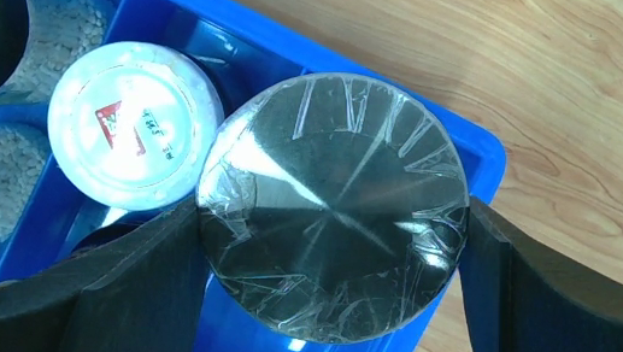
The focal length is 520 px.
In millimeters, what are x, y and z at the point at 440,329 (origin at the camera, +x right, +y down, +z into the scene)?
(75, 89, 301)

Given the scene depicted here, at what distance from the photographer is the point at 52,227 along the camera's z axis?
0.884 ft

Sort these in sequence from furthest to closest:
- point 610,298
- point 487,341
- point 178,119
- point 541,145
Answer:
point 541,145, point 178,119, point 487,341, point 610,298

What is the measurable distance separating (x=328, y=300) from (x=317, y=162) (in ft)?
0.116

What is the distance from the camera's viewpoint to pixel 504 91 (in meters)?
0.280

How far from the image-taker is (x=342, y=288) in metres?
0.133

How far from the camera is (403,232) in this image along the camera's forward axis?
130 mm

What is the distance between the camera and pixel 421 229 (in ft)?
0.425

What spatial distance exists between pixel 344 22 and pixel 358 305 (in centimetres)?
18.8

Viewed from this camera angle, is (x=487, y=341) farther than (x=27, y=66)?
No

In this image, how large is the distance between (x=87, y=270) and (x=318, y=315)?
2.36 inches

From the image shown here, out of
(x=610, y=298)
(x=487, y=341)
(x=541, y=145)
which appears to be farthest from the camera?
(x=541, y=145)

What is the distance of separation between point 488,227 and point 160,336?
74mm

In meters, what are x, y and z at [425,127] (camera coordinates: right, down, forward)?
(0.029, -0.012, 0.127)

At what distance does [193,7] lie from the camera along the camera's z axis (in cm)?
19.8

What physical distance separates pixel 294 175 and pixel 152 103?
0.271 feet

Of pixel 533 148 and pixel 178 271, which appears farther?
pixel 533 148

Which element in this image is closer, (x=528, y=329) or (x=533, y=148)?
(x=528, y=329)

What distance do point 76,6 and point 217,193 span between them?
15.1cm

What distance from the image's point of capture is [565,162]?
0.932 feet

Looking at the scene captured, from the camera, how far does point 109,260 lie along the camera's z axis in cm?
9.9

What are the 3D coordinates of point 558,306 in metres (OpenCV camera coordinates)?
(0.036, 0.019, 0.073)

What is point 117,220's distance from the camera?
289 millimetres
